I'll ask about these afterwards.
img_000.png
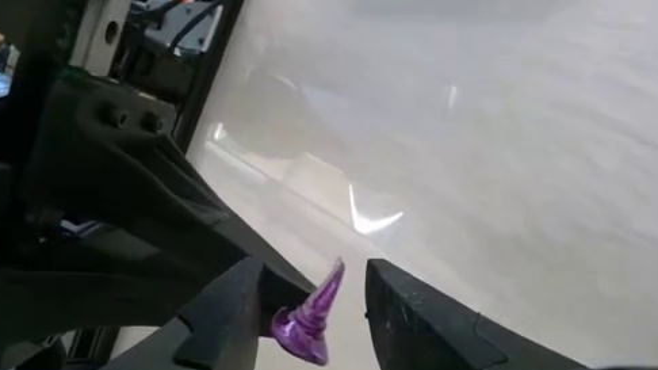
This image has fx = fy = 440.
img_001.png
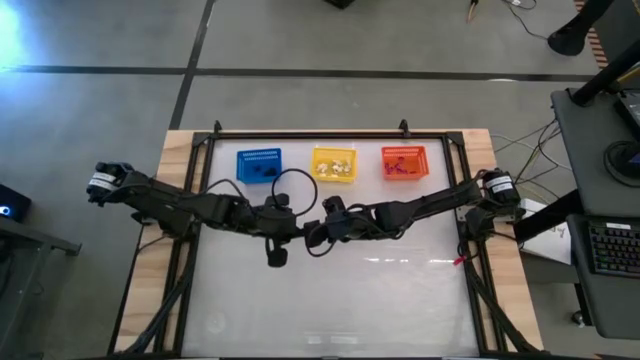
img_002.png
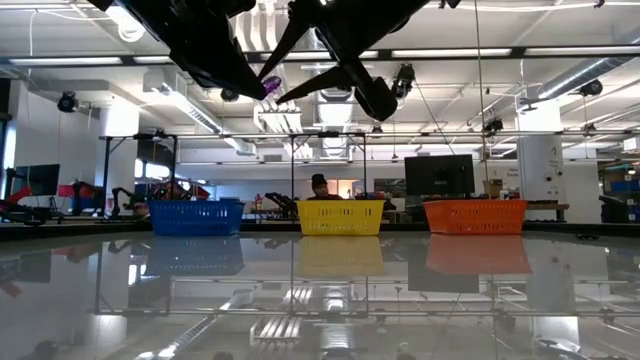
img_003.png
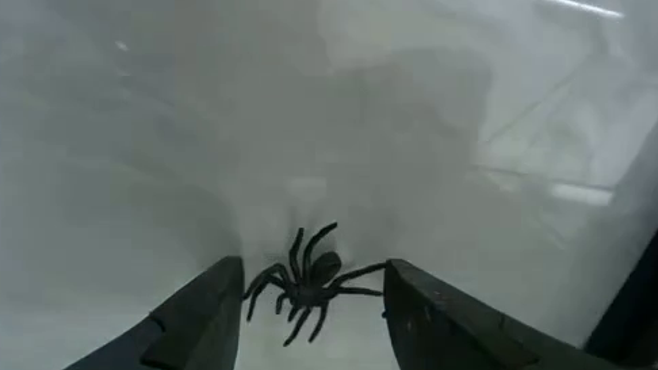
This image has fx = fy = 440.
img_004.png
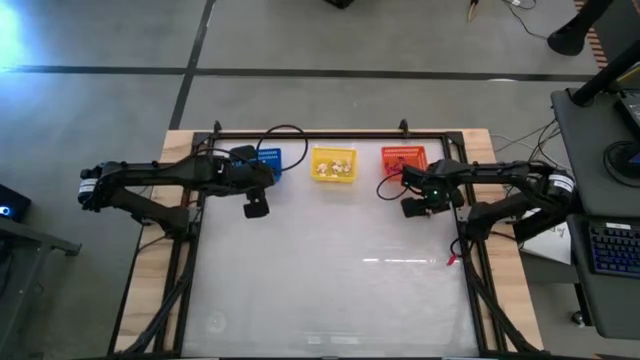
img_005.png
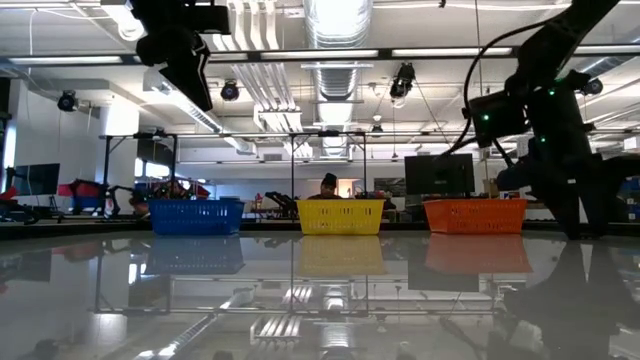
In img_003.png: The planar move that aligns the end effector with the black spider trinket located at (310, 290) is 0.003 m to the left and 0.003 m down.
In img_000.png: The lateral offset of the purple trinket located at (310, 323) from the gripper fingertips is 0.003 m to the left.
